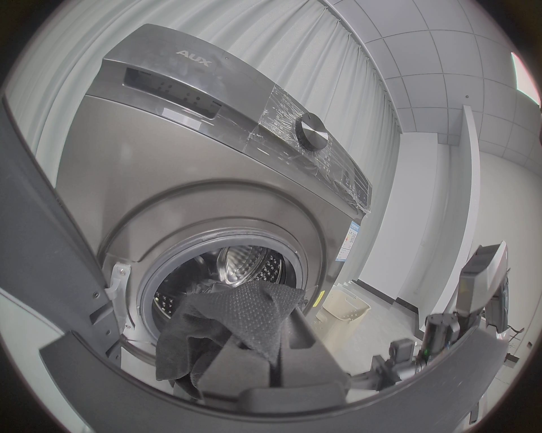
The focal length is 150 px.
<question>The spot at pixel <248, 224> and the machine at pixel <186, 146>: which one is nearer to the camera?</question>
<answer>machine at pixel <186, 146></answer>
<question>Estimate the distance that separates the spot at pixel <248, 224> and the spot at pixel <387, 218>. Report lengths in m. Just the number.</question>
<answer>2.590</answer>
<question>Tell me how far it is between the machine at pixel <186, 146> and the spot at pixel <242, 212>. Report lengths in m. Just the number.</question>
<answer>0.109</answer>
